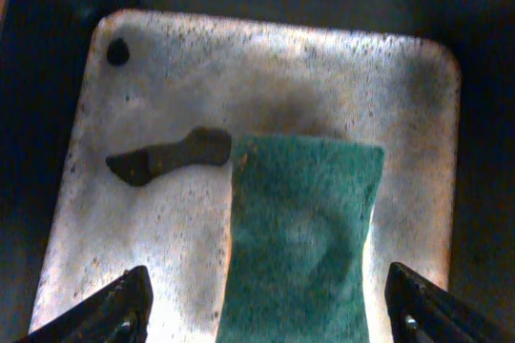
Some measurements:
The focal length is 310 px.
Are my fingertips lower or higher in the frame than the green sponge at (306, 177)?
The fingertips are lower in the frame.
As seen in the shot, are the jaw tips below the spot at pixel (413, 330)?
No.
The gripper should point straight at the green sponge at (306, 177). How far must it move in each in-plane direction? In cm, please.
The move is 1.4 centimeters right and 2.2 centimeters up.
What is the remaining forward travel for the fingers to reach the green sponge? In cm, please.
Something like 2.7 centimeters.
